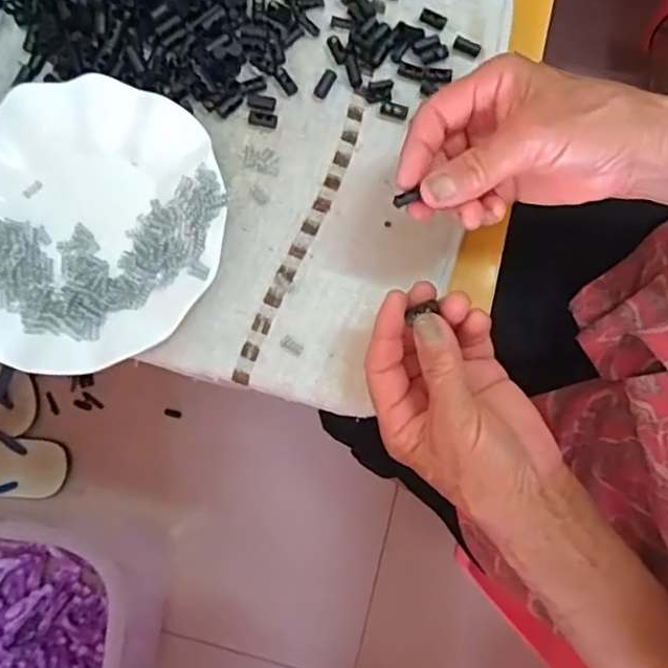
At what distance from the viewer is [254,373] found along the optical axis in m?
0.39

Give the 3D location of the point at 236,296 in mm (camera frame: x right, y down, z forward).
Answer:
(-61, -24, 393)

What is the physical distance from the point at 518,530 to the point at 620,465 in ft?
0.37

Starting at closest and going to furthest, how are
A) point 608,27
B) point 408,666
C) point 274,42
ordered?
1. point 274,42
2. point 408,666
3. point 608,27

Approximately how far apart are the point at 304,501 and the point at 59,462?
0.34 meters

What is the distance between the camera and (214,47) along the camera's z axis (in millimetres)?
400

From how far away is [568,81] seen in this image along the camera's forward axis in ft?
0.96

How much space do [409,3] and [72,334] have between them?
309mm

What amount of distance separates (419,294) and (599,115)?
0.407ft

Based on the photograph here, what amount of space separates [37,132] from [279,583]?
0.66 meters

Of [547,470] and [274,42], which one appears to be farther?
[274,42]

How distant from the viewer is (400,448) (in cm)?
33.6

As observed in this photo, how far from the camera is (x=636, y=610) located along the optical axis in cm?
31.6

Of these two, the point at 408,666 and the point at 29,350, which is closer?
the point at 29,350

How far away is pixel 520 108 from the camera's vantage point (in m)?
0.30

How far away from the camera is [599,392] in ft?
1.36

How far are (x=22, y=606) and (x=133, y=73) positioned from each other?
712mm

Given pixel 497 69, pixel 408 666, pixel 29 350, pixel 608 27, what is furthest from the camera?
pixel 608 27

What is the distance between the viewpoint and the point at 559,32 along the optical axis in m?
1.04

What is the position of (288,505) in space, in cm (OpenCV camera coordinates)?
(-6.2, 23.7, 87.6)

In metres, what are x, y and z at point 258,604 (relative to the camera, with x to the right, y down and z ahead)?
(-0.100, 0.360, 0.848)

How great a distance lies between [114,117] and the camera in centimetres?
40.1

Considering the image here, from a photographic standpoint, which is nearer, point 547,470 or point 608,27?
point 547,470
